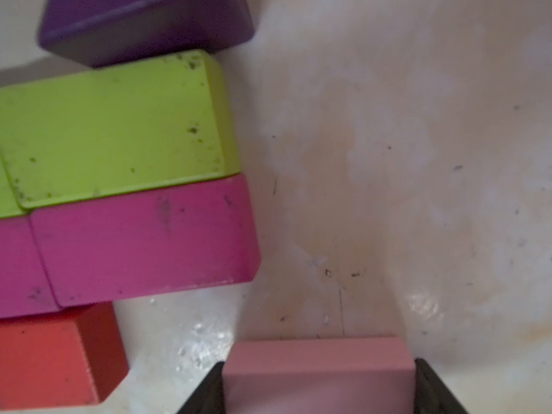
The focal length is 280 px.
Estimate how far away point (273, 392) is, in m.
0.09
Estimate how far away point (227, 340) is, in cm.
10.3
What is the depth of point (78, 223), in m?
0.08
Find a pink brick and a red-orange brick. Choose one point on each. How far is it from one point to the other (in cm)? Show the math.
Pink brick: pixel (317, 404), depth ≈ 8.6 cm
Red-orange brick: pixel (17, 361), depth ≈ 8.9 cm
Difference across the image ≈ 9.6 cm
Depth difference = 8.9 - 8.6 = 0.3 cm
Straight-line distance = sqrt(difference across the image^2 + depth difference^2) = sqrt(9.6^2 + 0.3^2) = 9.6 cm
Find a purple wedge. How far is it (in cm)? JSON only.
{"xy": [146, 14], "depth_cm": 5.7}
